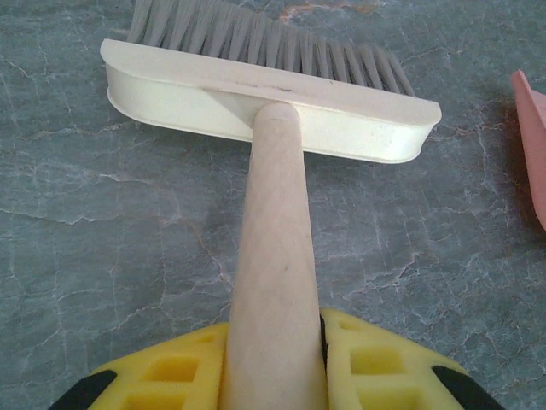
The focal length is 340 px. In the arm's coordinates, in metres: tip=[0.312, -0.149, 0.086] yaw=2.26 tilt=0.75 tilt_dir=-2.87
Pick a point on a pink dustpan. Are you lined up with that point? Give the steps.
Pink dustpan: at (530, 102)
Where the gripper would land, going straight down: (273, 330)
Offset right in the picture: about 0.202 m
Offset up in the picture: about 0.129 m
Picture right, in the arm's axes = (cos(yaw), sin(yaw)) = (cos(2.26), sin(2.26)) = (-0.636, 0.772)
Picture up, in the arm's axes = (-sin(yaw), cos(yaw)) = (-0.772, -0.636)
Move = offset right * picture right + offset up * picture up = 0.202 * (-0.636, 0.772) + 0.129 * (-0.772, -0.636) = (-0.228, 0.074) m
New position = tip + move = (0.312, -0.149) + (-0.228, 0.074) = (0.084, -0.075) m
Length of the move = sqrt((-0.228)^2 + 0.074^2) = 0.240 m
Lined up (within 0.02 m)? 0.240 >= 0.02, so no
